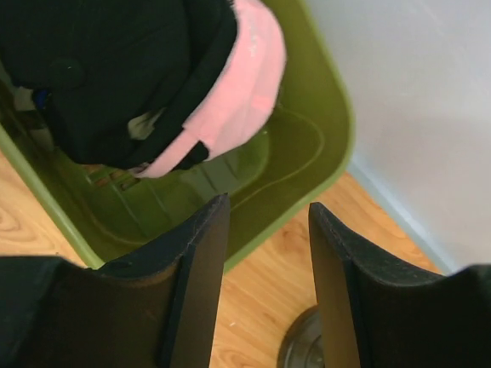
<question>If the image were wrongly displayed as its mirror image, which way would one look from the pink hat at (235, 110) to find the black hat at (125, 39), right or left?</question>
<answer>Right.</answer>
<question>If you cut the photo vertically between the black hat at (125, 39) and the pink hat at (235, 110), would the pink hat at (235, 110) be on the left-hand piece?</question>
<answer>No.</answer>
<question>Moving at the same steady speed straight from the camera, which could the gripper reach first, the pink hat at (235, 110) or the black hat at (125, 39)?</question>
<answer>The black hat.</answer>
<question>If the camera were focused on the pink hat at (235, 110), would switching to the black hat at (125, 39) mean focusing nearer?</question>
<answer>Yes.</answer>
<question>Splitting the photo down the middle, which half would be safe to throw away if the part of the olive-green bin at (108, 212) is needed, right or left?</question>
<answer>Right.</answer>
